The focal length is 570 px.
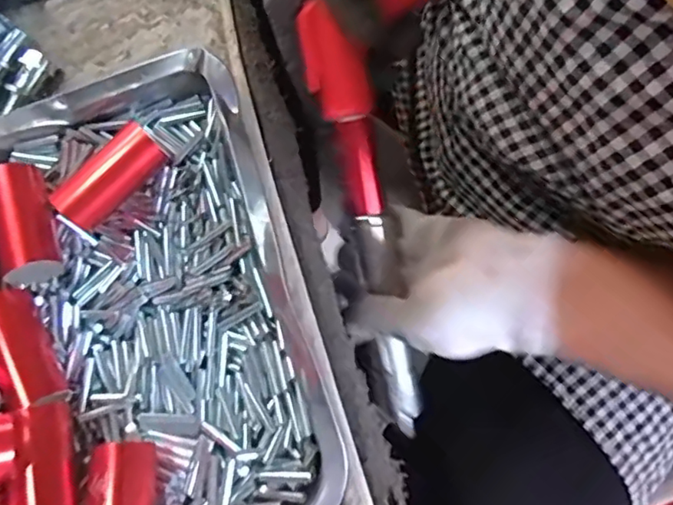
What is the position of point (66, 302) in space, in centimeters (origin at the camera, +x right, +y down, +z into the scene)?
(-14.9, 2.7, 31.6)

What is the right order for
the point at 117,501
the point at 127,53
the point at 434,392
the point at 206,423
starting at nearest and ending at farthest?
the point at 117,501 → the point at 206,423 → the point at 127,53 → the point at 434,392

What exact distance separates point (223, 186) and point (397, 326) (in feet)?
0.426

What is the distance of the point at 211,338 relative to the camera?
0.305 m

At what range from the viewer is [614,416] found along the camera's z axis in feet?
1.314

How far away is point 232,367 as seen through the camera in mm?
306

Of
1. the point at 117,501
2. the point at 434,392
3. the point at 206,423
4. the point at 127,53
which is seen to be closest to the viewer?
the point at 117,501

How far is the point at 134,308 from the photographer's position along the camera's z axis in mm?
313

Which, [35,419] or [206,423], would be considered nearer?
[35,419]

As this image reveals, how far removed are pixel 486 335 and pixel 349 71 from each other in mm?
167

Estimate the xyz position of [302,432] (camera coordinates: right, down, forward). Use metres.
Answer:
(-0.017, 0.087, 0.285)

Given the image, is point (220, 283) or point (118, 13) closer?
point (220, 283)

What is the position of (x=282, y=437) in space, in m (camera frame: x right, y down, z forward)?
(-0.027, 0.090, 0.289)

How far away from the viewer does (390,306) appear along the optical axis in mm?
348

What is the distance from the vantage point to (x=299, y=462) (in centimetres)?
28.5

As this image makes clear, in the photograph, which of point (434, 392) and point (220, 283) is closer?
point (220, 283)

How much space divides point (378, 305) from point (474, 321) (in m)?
0.064

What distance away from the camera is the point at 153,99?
0.326 metres

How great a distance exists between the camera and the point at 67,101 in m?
0.322

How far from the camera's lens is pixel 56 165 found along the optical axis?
334 mm

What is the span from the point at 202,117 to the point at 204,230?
6.8cm

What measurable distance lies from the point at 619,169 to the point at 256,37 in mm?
225

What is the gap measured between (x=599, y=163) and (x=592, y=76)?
0.140ft
